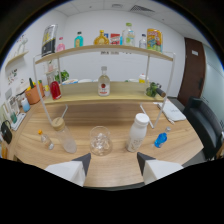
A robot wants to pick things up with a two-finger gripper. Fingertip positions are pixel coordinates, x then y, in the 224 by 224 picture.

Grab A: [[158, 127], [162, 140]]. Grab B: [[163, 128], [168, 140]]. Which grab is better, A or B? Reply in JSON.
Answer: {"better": "B", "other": "slips"}

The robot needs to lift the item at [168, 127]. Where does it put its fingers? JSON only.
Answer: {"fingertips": [[159, 133], [170, 134]]}

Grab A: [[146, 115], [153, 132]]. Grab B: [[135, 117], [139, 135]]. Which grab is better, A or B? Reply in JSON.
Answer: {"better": "B", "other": "slips"}

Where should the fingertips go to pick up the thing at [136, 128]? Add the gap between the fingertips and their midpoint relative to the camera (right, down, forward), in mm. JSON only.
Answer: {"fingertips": [[129, 123], [149, 129]], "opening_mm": 60, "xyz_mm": [78, 40, 236]}

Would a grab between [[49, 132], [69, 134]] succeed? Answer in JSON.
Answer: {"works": true}

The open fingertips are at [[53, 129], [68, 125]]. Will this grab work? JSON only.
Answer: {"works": true}

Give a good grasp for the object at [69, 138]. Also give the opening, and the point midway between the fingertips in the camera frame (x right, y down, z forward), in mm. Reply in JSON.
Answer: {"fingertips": [[52, 134], [69, 125]], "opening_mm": 63, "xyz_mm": [-149, 50, 218]}

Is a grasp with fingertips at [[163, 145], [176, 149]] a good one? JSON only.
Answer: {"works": false, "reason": "misses"}

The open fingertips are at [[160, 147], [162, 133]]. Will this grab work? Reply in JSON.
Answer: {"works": true}

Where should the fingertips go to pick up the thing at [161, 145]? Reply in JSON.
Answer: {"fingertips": [[155, 136], [166, 143]]}

